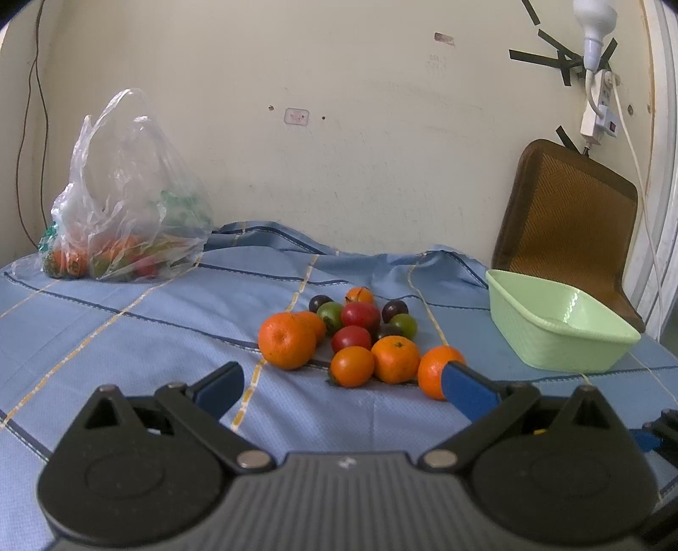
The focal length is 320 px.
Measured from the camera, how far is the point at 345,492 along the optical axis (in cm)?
4.9

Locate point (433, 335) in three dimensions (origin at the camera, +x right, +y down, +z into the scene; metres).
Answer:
(0.083, 0.043, 0.297)

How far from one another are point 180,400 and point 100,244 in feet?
1.071

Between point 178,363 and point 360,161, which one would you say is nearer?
point 178,363

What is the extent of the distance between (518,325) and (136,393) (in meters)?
0.322

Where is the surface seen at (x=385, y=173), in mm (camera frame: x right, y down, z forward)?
(55, -169, 432)

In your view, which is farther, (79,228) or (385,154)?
(385,154)

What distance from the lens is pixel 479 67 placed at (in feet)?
1.182

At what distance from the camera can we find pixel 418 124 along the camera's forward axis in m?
0.401

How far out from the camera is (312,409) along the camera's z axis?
186 millimetres

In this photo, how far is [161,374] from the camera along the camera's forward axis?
0.185 meters

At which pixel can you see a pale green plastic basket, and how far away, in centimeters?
(556, 326), 22.4 centimeters

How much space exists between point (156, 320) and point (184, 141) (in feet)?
0.988

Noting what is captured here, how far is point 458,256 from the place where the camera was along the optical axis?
474 mm

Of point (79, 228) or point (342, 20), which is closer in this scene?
point (79, 228)

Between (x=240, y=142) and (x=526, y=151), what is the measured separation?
0.431 metres

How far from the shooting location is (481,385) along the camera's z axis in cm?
10.2

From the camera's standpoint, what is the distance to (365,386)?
0.214m
